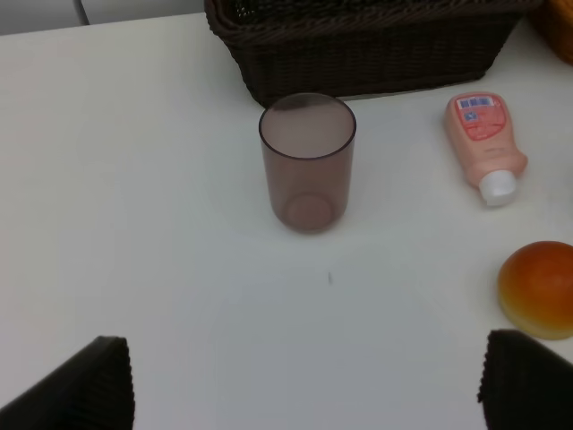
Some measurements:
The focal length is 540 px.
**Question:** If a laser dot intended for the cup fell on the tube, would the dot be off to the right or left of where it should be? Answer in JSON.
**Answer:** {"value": "right"}

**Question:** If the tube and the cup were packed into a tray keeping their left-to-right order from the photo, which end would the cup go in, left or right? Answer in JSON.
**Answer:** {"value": "left"}

